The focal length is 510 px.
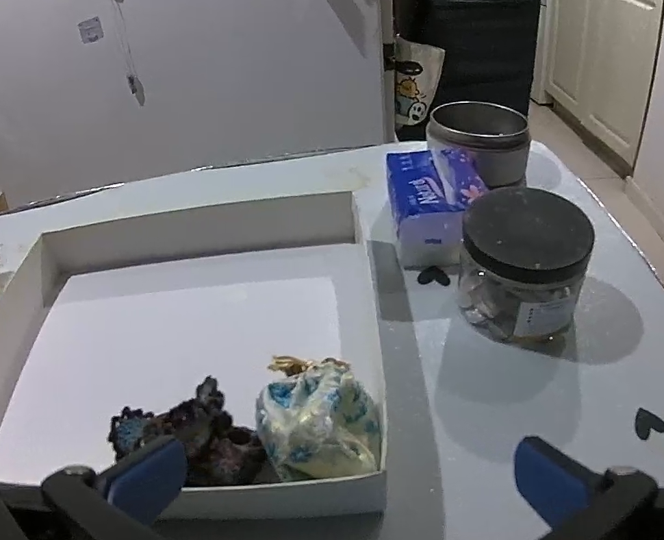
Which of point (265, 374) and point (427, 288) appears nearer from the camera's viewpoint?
point (265, 374)

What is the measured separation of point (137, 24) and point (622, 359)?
44.88 inches

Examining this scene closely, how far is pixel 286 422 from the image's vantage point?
25.7cm

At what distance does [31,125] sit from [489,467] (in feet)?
4.31

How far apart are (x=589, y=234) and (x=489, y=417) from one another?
5.78 inches

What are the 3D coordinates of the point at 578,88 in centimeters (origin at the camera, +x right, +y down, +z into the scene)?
(114.9, -88.2, 210.3)

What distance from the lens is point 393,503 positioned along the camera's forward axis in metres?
0.27

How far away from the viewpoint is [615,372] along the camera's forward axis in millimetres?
322

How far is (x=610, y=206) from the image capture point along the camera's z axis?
1.75 m

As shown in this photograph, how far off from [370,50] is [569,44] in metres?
1.52

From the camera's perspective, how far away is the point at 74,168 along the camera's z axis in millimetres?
1213

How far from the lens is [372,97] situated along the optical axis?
46.96 inches

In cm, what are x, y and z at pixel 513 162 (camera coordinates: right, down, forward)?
(18.5, -11.4, 49.5)

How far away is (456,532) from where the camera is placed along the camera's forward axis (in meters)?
0.25

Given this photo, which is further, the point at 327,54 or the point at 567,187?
the point at 327,54

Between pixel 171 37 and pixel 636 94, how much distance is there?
5.423 ft

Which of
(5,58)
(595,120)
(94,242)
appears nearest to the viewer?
(94,242)

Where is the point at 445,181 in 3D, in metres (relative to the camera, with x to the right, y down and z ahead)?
(0.095, -0.076, 0.418)

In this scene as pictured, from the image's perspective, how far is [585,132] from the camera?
2.14 metres

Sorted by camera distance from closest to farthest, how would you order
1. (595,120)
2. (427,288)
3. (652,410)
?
(652,410)
(427,288)
(595,120)

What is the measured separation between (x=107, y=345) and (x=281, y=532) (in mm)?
222

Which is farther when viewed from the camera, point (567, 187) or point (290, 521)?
point (567, 187)

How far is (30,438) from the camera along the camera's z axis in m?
0.32
